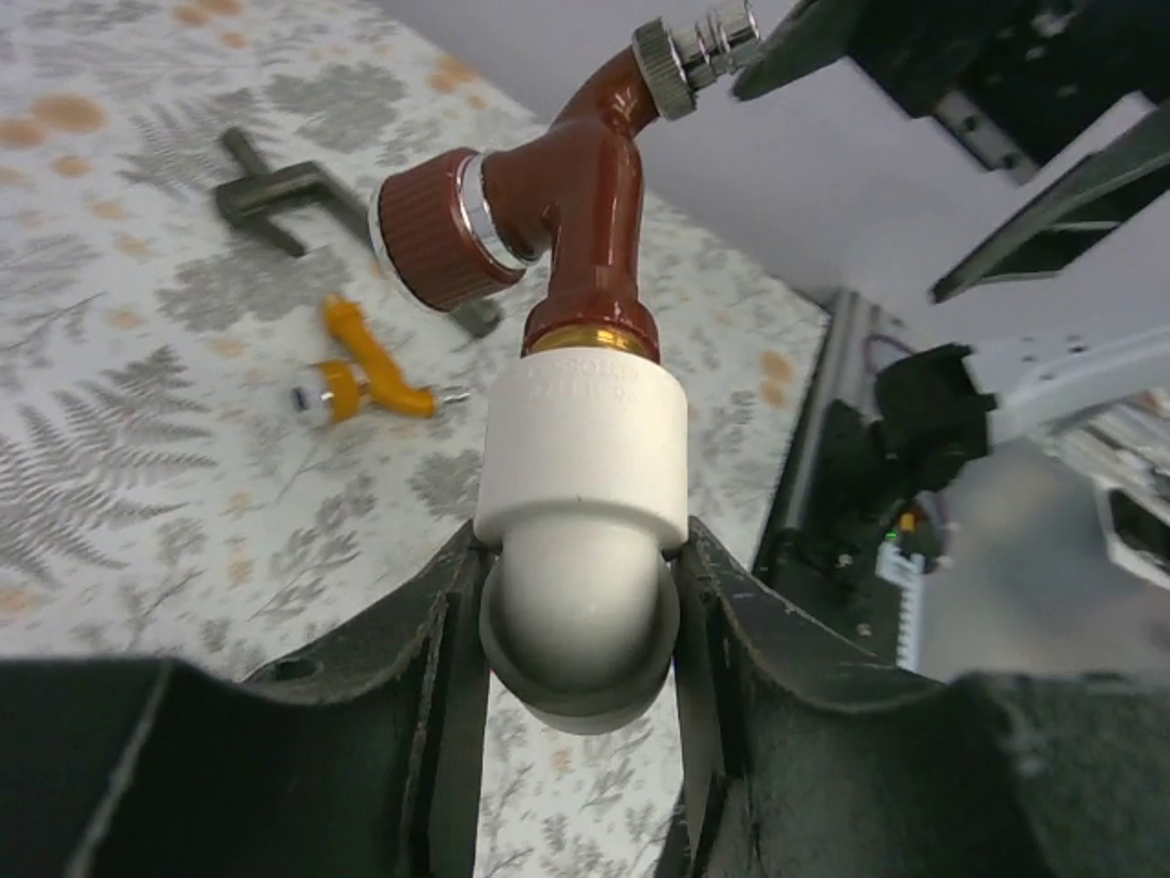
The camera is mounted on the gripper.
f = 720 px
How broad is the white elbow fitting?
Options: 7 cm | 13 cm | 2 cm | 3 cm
3 cm
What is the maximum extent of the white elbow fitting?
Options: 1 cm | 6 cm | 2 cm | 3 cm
6 cm
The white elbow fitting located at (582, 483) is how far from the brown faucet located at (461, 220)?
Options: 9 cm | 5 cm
9 cm
